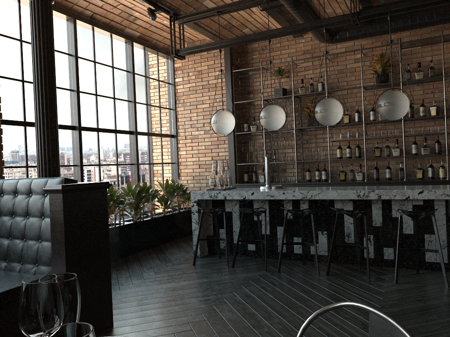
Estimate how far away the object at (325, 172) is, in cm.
663.9
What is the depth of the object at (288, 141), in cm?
698.3
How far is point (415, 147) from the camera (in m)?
5.96
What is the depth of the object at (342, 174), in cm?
649.9
